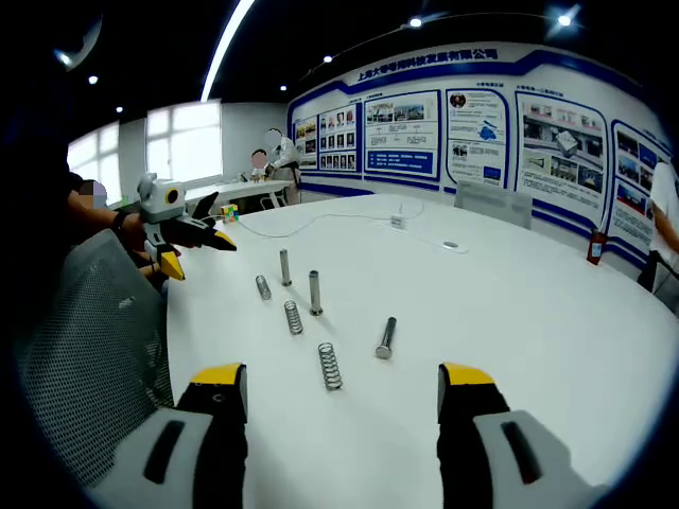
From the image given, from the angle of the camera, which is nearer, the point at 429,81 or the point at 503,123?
the point at 503,123

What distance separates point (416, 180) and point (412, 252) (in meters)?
2.195

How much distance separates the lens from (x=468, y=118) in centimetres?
156.2

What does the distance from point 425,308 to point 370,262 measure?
0.161 m

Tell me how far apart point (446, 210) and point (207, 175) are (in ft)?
14.273

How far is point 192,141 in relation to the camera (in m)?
3.102

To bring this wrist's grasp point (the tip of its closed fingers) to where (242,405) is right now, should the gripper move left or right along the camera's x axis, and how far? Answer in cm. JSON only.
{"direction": "left", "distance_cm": 4.6}

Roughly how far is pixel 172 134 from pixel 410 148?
4172mm

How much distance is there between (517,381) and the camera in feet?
0.515

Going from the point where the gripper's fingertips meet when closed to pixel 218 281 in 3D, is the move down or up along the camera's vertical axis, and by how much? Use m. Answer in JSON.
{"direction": "up", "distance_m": 0.026}

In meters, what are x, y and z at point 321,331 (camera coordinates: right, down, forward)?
(-0.025, 0.081, 0.251)

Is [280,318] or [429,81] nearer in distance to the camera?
[280,318]

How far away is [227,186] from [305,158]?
2.052 m

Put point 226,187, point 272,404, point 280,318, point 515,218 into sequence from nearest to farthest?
point 272,404 → point 280,318 → point 515,218 → point 226,187

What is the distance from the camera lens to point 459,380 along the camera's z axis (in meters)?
0.073

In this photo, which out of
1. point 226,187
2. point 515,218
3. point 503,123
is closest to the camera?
point 515,218

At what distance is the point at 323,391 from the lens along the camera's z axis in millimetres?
176

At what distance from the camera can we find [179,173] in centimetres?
316.5

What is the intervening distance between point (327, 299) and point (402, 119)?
8.524 ft

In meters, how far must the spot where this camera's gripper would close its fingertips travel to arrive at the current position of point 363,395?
0.075

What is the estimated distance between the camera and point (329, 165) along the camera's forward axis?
3515mm

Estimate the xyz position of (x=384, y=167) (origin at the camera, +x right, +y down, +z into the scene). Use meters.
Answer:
(0.524, -1.204, 2.635)

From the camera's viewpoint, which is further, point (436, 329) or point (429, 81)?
point (429, 81)

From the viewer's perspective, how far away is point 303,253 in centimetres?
46.0

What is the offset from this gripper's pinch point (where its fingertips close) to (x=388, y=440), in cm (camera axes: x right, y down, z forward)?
(3.1, 7.7, 0.4)

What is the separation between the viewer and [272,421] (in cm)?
14.4

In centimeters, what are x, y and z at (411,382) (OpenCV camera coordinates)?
(6.4, 11.4, 18.3)
